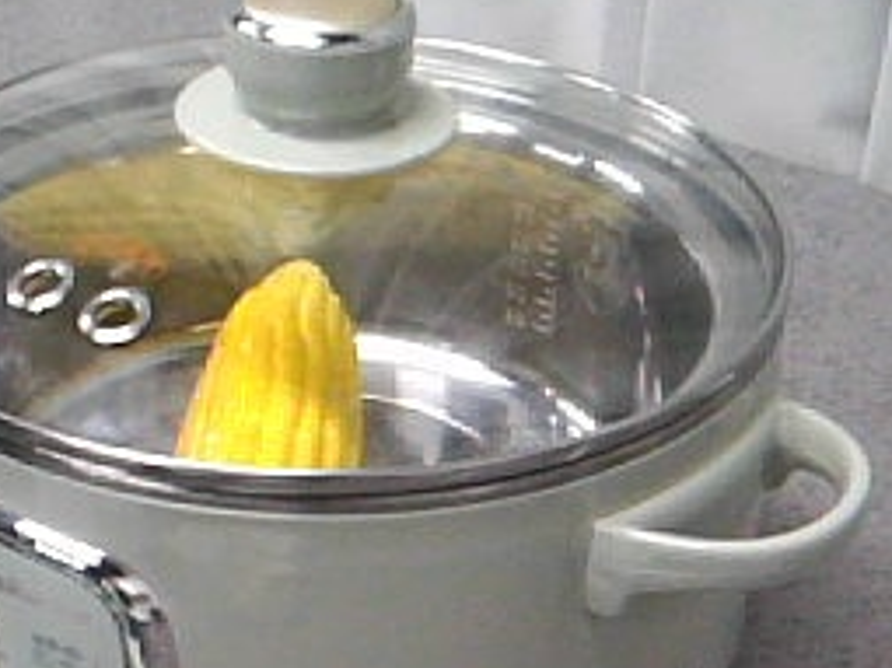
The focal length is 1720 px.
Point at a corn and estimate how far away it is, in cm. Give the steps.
Position in the image: (278, 393)
Endpoints: (208, 363), (358, 363)
Span in the image = 358 - 208 = 150 px
Physical span ≈ 4.3 cm
Depth = focal length * physical span / span in the image = 1720 * 4.3 / 150 = 49.3 cm
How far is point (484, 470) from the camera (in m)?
0.350
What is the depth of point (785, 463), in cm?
40.3
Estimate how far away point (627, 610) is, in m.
0.384
